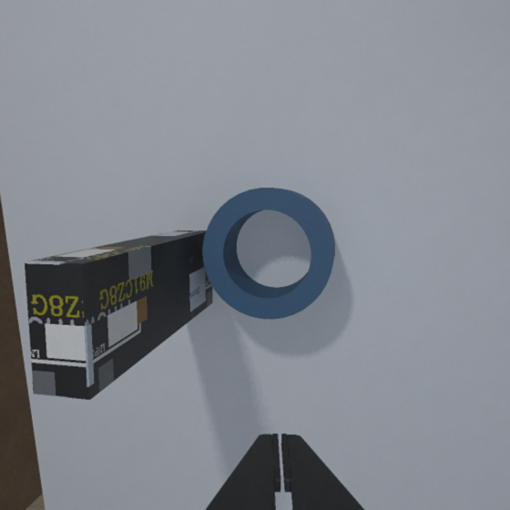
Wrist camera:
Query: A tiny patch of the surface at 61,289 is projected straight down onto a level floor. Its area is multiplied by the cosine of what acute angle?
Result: About 0°
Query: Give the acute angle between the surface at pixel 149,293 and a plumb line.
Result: About 0°
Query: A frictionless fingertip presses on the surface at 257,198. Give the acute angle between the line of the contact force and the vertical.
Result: About 0°
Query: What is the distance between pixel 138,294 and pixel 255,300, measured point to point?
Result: About 0.127 metres
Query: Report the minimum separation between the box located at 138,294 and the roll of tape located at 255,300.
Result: About 0.006 metres
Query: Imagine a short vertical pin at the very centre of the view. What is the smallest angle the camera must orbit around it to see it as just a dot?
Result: About 14°
